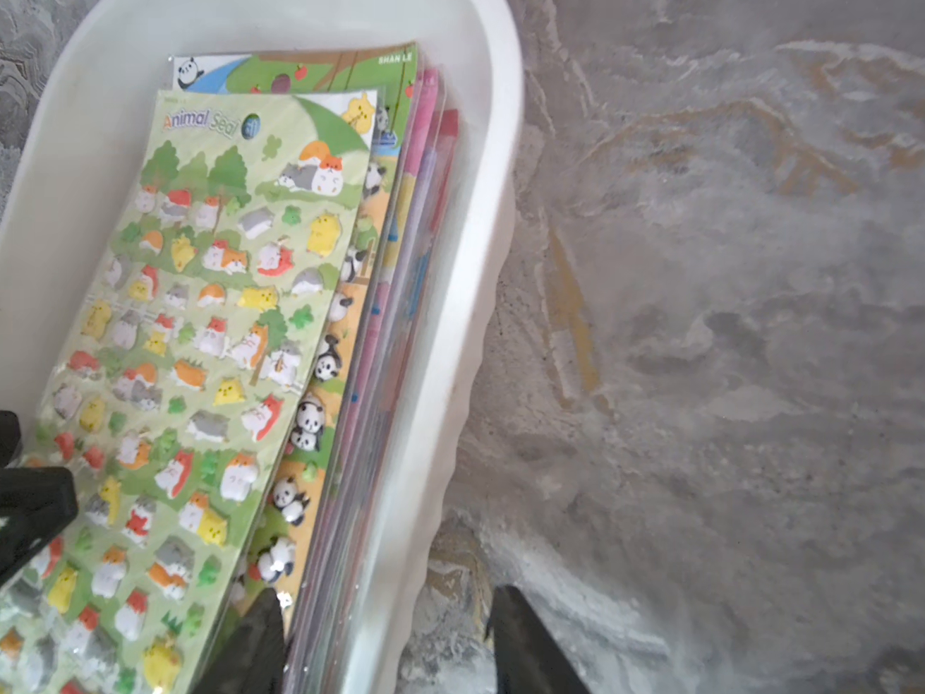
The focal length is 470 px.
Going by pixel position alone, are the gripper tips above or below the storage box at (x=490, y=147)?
below
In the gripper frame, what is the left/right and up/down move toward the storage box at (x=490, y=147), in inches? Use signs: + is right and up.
(0.7, 3.1)
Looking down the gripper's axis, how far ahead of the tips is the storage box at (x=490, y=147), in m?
0.044
